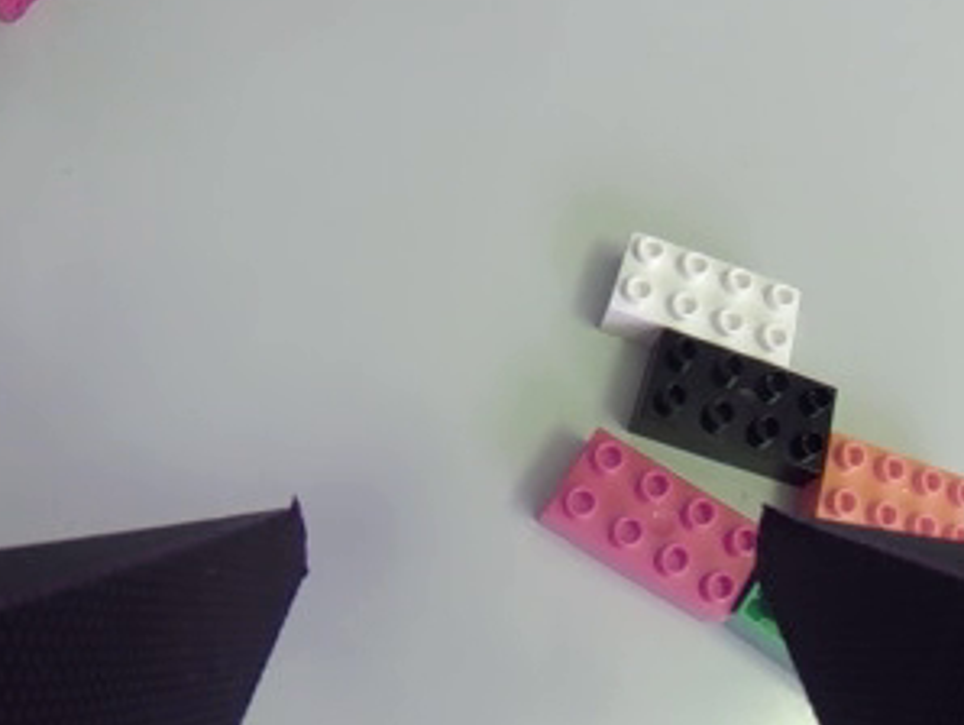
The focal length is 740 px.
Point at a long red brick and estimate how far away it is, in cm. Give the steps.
Position in the image: (648, 519)
Endpoints: (626, 579), (685, 482)
Apparent span = √((685 - 626)² + (579 - 482)²) = 114 px
Physical span ≈ 3.3 cm
Distance from the camera = focal length × physical span / apparent span = 740 × 3.3 / 114 = 21.4 cm
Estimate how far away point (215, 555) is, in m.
0.08
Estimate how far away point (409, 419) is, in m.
0.23
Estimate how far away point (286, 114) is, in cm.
27.7
